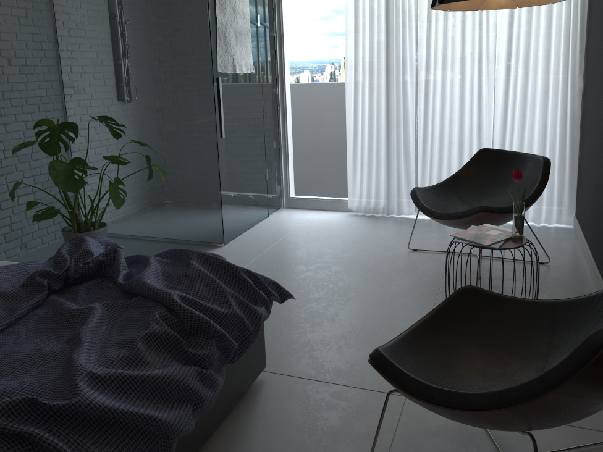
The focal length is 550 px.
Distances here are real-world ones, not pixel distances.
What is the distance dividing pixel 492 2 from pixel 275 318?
1997 mm

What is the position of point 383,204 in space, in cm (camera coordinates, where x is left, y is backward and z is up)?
(-73, -488, 20)

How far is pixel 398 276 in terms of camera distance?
3.49m

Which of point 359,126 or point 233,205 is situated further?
point 359,126

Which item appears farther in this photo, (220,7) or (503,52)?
(503,52)

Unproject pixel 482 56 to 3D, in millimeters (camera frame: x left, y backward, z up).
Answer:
(-1431, -4220, 1336)

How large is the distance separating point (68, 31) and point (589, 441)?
4241 millimetres

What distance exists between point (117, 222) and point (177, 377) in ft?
10.5

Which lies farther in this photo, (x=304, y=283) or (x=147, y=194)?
(x=147, y=194)

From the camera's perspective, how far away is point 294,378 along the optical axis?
2.42 meters

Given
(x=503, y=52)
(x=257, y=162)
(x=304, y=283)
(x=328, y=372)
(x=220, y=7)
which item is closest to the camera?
(x=328, y=372)

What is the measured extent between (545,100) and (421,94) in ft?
3.11

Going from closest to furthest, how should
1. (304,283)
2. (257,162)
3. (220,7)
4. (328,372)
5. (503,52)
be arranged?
1. (328,372)
2. (304,283)
3. (220,7)
4. (503,52)
5. (257,162)

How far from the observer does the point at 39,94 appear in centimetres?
414

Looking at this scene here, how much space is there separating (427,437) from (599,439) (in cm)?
59

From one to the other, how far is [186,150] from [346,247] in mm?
1403

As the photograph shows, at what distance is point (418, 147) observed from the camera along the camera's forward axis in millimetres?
4609

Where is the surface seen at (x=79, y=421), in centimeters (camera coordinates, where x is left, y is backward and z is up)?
(54, -136, -47)

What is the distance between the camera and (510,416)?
55.2 inches

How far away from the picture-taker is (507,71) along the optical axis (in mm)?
4135

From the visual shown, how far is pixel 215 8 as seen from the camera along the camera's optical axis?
12.4 ft

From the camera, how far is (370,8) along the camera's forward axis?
4363mm

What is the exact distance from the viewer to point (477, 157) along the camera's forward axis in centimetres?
398
